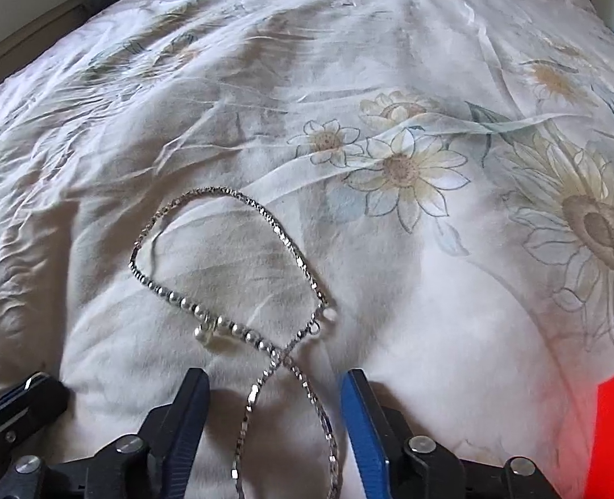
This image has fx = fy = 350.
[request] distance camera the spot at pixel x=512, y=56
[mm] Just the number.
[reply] 266
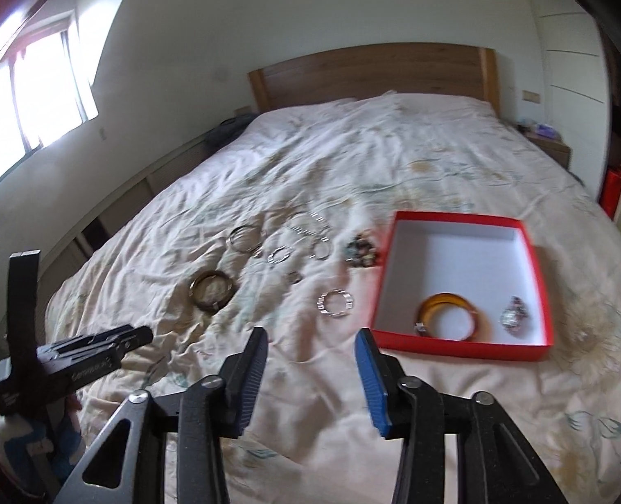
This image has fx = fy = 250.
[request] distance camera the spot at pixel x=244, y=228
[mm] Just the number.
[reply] 478
